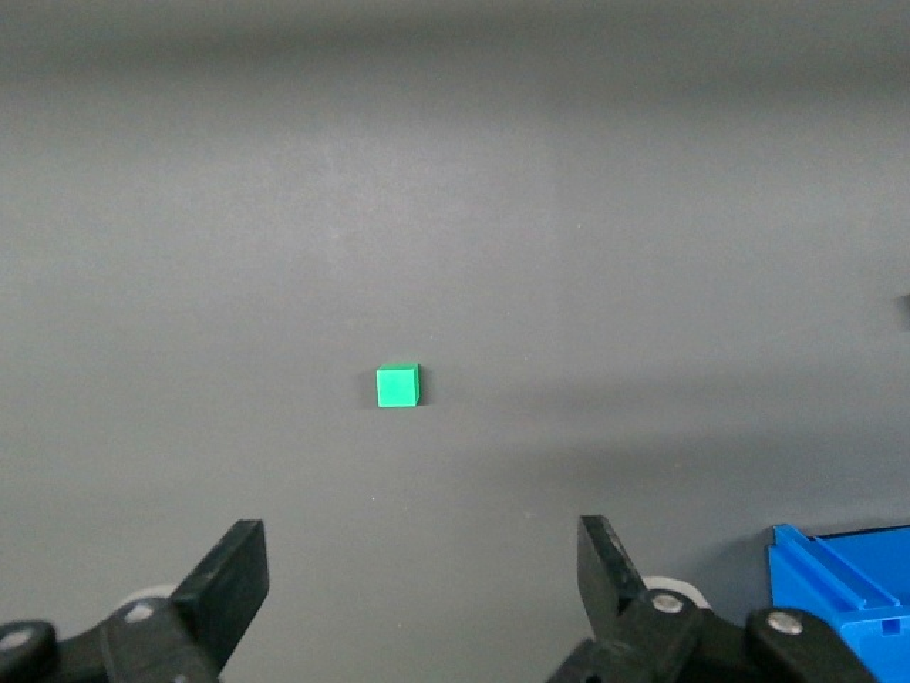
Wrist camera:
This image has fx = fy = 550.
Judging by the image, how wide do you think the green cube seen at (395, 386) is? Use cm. ~4.4cm
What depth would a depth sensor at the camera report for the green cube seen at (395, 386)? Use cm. ~52.8cm
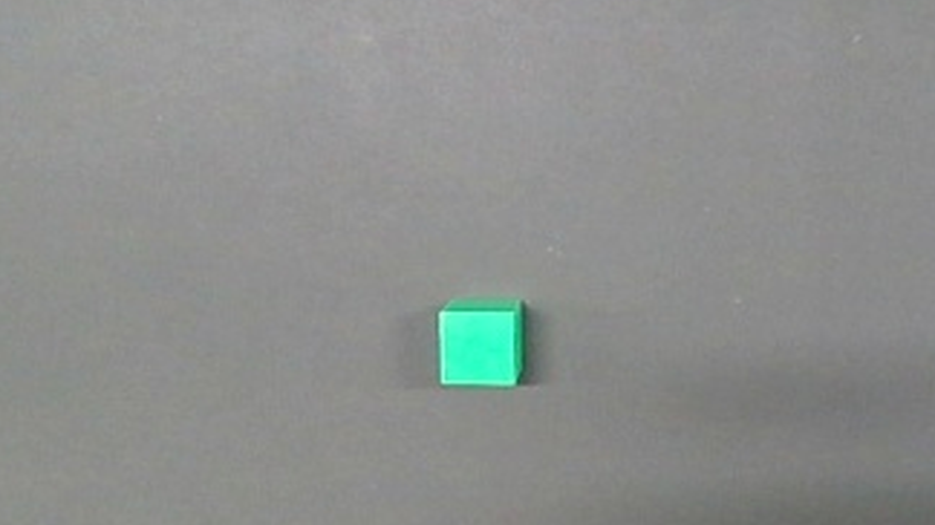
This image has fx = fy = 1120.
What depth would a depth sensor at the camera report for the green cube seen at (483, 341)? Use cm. ~53.2cm
